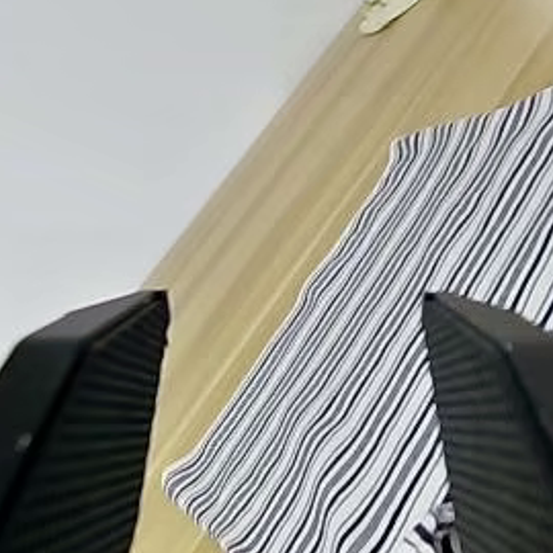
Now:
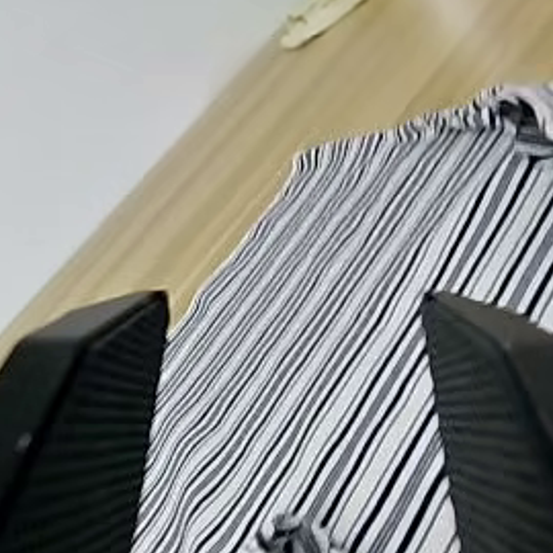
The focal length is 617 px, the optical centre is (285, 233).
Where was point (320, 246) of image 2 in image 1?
[432, 234]
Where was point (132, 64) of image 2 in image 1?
[213, 62]
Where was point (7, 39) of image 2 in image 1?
[96, 48]
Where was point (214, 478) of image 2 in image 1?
[348, 469]
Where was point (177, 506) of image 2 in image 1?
[312, 498]
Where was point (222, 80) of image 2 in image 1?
[301, 70]
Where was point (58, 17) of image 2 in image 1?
[142, 22]
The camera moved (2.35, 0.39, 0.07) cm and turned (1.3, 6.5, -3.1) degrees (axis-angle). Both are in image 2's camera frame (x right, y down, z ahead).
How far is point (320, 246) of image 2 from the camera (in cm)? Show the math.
Match in image 1: (432, 234)
Lens distortion: small
Corrected for the turn = (432, 234) rotated by (-1.3, -6.5, 3.1) degrees = (359, 254)
Parallax in x = 359 - 320 = 39 px
Pixels from centre = 359 - 285 = 74 px
Depth = (focal length · move right - pixels from centre · move ahead) / parallax = (617 · 2.35 - 74 · 0.07) / 39 = (1449.95 - 5.18) / 39 = 1444.77 / 39 = 37.0 cm
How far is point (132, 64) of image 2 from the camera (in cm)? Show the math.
Match in image 1: (213, 62)
Lens distortion: small
Corrected for the turn = (213, 62) rotated by (-1.3, -6.5, 3.1) degrees = (151, 68)
Parallax in x = 151 - 132 = 19 px
Pixels from centre = 151 - 285 = -134 px
Depth = (focal length · move right - pixels from centre · move ahead) / parallax = (617 · 2.35 - (-134) · 0.07) / 19 = (1449.95 - (-9.38)) / 19 = 1459.33 / 19 = 76.8 cm
